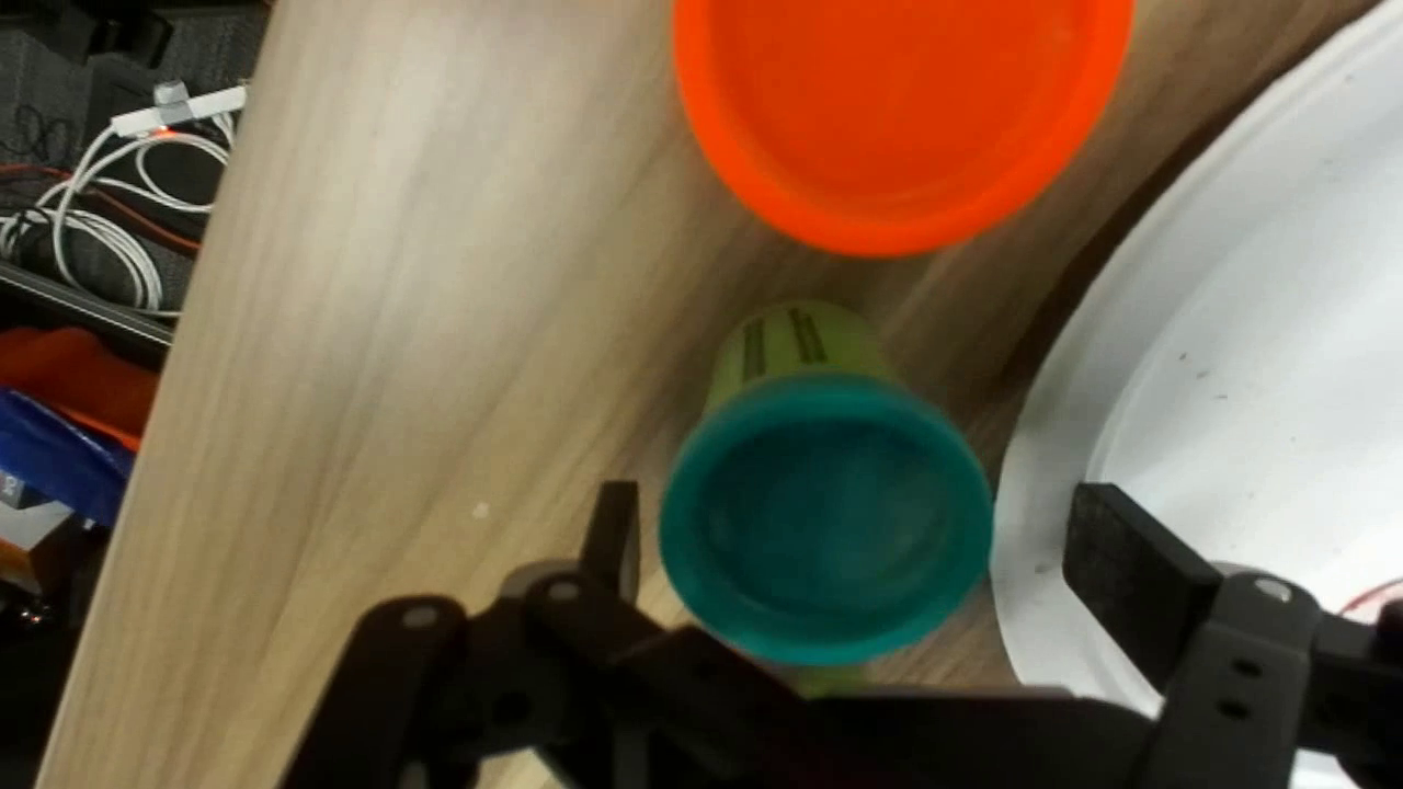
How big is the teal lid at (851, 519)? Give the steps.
Physical span: about 4.9 cm
Opposite edges: (661, 519), (991, 519)
Span in pixels = 991 - 661 = 330 px
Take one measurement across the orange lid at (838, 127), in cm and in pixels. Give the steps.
Physical span: about 4.6 cm
Opposite edges: (693, 127), (1091, 127)
Span in pixels = 1091 - 693 = 398 px
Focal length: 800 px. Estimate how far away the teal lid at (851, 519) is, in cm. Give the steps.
Distance from the camera = focal length * physical span / span in pixels = 800 * 4.9 / 330 = 11.9 cm
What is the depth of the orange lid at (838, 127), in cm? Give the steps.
Distance from the camera = focal length * physical span / span in pixels = 800 * 4.6 / 398 = 9.2 cm
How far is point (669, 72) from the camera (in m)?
0.143
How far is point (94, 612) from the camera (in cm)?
21.0
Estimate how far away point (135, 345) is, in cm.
124.4
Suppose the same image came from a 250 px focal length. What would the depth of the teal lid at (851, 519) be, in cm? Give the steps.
Distance from the camera = focal length * physical span / span in pixels = 250 * 4.9 / 330 = 3.7 cm
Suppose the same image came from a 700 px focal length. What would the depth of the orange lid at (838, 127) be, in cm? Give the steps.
Distance from the camera = focal length * physical span / span in pixels = 700 * 4.6 / 398 = 8.1 cm
